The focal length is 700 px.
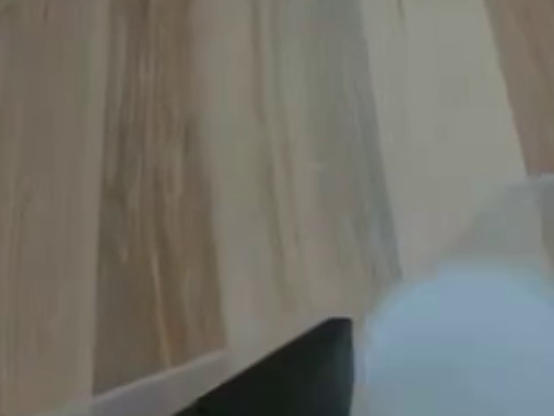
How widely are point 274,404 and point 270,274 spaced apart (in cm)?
13.2

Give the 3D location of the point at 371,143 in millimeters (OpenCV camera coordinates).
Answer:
(30, -20, 221)

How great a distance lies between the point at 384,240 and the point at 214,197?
0.054 meters

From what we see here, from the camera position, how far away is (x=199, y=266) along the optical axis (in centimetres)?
21.3

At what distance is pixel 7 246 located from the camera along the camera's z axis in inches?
8.94

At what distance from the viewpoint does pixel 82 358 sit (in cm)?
20.7

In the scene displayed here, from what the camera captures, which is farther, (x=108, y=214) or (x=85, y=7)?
(x=85, y=7)

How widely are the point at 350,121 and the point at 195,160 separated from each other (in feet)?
0.163

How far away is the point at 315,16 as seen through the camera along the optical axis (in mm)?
247

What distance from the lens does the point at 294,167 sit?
0.222 meters

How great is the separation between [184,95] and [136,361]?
8.7cm

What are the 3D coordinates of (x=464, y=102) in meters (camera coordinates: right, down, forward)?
(0.061, -0.035, 0.222)

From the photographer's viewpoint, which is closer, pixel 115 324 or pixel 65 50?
pixel 115 324

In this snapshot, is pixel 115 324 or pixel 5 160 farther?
pixel 5 160

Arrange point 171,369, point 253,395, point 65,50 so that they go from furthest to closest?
1. point 65,50
2. point 171,369
3. point 253,395

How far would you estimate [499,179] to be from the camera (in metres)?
0.207

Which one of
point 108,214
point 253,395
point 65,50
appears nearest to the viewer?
point 253,395

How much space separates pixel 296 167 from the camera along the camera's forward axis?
0.222m

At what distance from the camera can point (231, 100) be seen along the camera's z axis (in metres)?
0.237

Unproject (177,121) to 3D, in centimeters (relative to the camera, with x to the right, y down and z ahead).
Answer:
(-3.0, -2.7, 23.7)

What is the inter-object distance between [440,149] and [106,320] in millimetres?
109

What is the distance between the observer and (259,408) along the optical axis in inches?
2.95

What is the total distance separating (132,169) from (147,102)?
2.5 centimetres
